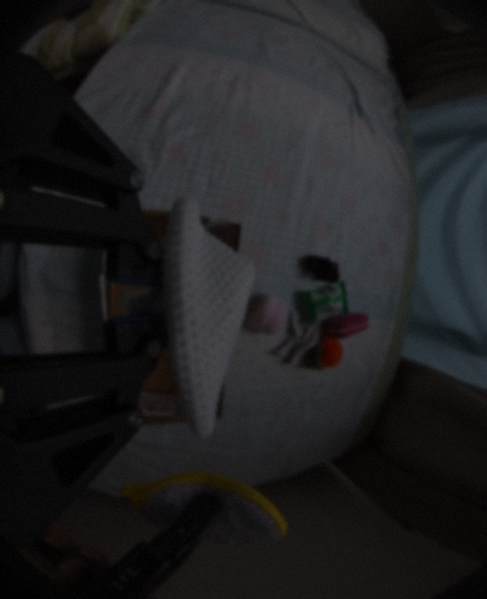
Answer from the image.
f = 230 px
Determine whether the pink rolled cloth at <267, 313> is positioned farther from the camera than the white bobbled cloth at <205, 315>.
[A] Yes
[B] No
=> [A] Yes
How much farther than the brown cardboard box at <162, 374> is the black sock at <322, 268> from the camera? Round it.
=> 7 centimetres
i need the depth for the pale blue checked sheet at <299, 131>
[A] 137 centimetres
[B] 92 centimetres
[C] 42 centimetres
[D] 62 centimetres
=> [C] 42 centimetres
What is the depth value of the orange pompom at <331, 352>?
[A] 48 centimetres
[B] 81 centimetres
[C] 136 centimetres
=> [A] 48 centimetres
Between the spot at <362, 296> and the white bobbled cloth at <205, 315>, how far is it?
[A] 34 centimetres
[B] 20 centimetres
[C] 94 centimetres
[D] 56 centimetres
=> [D] 56 centimetres
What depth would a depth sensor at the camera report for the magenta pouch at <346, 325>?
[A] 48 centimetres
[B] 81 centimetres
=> [A] 48 centimetres
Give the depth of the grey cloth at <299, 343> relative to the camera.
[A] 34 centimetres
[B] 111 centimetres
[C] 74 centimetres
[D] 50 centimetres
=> [D] 50 centimetres
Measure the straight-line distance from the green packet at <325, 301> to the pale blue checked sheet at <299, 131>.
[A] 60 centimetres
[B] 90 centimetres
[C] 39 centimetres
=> [C] 39 centimetres
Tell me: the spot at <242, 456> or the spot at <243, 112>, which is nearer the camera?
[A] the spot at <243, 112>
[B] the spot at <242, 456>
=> [A] the spot at <243, 112>
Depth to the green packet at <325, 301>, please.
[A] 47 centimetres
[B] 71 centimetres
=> [A] 47 centimetres
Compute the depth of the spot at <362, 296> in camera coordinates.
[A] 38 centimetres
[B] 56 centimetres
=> [B] 56 centimetres
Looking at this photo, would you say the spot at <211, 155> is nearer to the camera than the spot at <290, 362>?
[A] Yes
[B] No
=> [A] Yes
